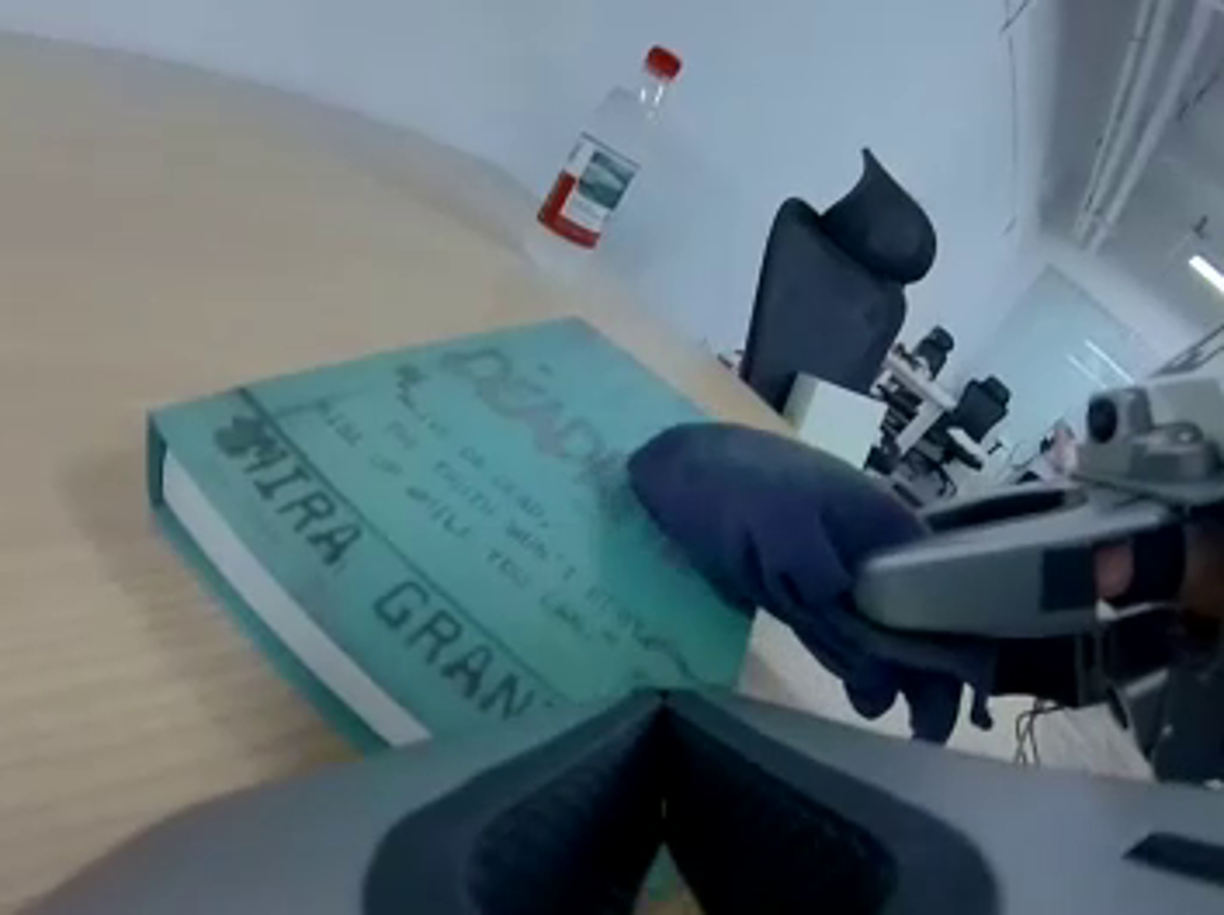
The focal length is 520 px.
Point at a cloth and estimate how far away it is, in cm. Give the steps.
Pixel: (781, 525)
Endpoints: (782, 623), (889, 496)
Span in the image = sqrt((889 - 782)^2 + (623 - 496)^2) = 166 px
True span: about 5.5 cm
Depth = focal length * true span / span in the image = 520 * 5.5 / 166 = 17.2 cm
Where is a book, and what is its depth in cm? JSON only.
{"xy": [428, 538], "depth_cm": 13.3}
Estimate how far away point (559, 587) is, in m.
0.15
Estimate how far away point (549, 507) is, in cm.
17.2
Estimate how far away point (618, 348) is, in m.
0.32
